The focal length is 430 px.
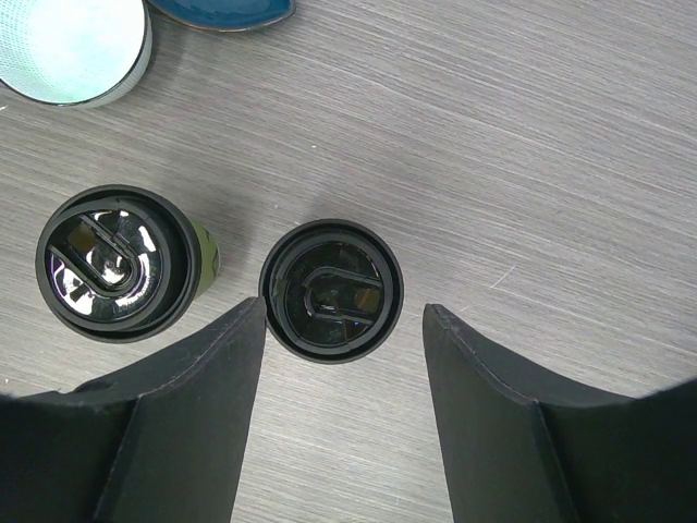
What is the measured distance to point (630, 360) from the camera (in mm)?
369

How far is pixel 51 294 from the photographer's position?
22.6cm

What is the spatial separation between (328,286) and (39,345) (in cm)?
26.0

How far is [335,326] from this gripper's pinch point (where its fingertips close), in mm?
109

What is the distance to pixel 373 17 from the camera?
1.144ft

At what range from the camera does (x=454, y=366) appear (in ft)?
0.344

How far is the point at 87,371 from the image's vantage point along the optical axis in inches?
13.54

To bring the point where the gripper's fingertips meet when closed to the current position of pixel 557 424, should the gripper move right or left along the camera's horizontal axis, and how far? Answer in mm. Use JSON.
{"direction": "right", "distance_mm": 29}

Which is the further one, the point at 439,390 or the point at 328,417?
the point at 328,417

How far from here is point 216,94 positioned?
34.4 cm

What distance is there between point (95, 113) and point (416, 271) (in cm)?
29.0

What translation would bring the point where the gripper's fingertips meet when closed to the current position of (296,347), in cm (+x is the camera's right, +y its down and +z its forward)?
(-3.0, 3.4, 11.1)

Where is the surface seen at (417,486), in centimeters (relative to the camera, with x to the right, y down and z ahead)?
(5.8, 19.3, 36.2)

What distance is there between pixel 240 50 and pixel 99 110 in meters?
0.123

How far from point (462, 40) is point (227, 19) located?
0.190 m

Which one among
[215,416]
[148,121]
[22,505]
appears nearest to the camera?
[22,505]

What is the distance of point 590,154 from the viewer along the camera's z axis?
361 millimetres

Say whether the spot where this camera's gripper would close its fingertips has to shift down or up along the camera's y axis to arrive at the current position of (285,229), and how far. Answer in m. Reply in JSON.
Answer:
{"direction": "up", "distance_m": 0.044}

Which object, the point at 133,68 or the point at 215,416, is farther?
the point at 133,68

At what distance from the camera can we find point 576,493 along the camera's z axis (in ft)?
0.183

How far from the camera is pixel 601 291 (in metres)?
0.366

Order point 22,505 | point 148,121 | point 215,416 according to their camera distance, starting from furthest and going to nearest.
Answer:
point 148,121 → point 215,416 → point 22,505

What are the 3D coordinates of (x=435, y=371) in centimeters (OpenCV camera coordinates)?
(2.5, 3.3, 12.8)

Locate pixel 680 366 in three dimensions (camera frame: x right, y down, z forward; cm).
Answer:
(29.1, 9.3, 37.2)

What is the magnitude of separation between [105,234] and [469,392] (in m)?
0.209

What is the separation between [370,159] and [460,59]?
0.370ft
